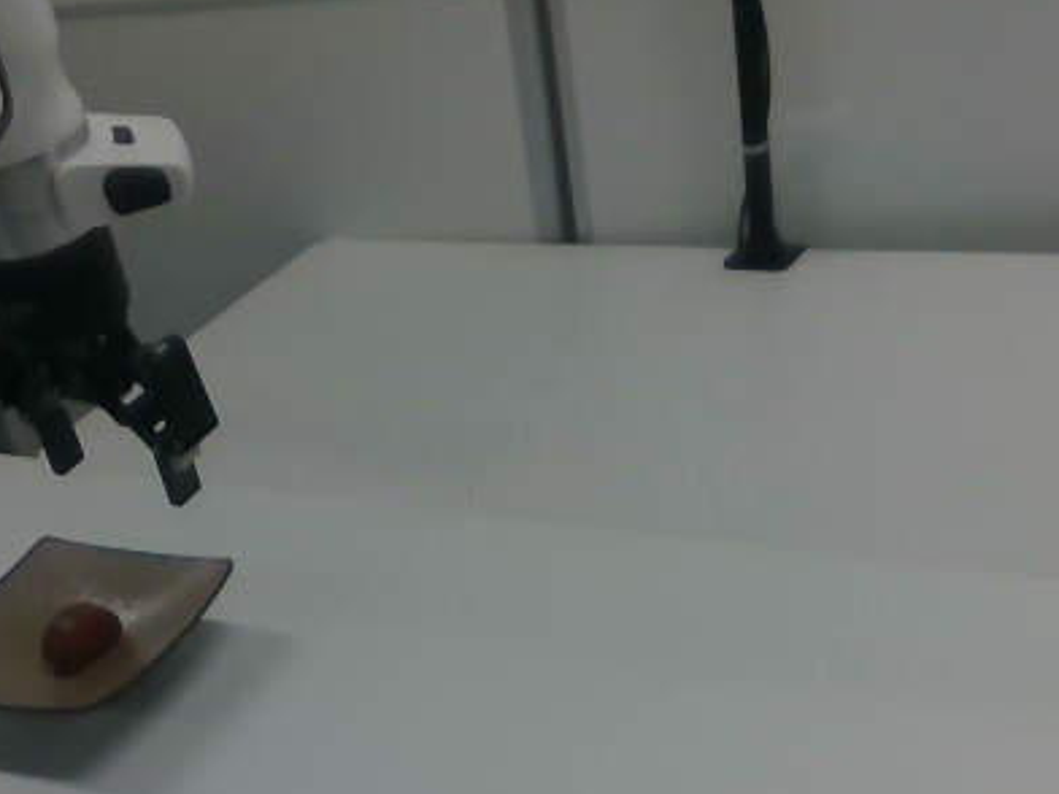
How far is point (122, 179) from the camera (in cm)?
81.6
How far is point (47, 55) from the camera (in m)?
0.784
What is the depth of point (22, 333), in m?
0.855
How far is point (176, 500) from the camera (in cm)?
92.4
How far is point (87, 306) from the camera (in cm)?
85.1
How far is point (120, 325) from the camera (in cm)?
87.2
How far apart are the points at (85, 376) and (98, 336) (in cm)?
2.7
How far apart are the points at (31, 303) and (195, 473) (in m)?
0.136
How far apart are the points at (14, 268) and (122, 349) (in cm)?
7.1
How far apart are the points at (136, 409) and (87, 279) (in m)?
0.079
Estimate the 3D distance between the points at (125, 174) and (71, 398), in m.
0.149
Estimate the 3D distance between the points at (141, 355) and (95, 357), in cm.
2.9
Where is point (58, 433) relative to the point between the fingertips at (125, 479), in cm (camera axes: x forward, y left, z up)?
0.6, 4.1, 2.7
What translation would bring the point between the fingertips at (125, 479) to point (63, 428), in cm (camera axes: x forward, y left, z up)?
0.9, 3.8, 3.1
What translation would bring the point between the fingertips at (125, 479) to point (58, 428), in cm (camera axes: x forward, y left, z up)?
0.5, 4.1, 3.1
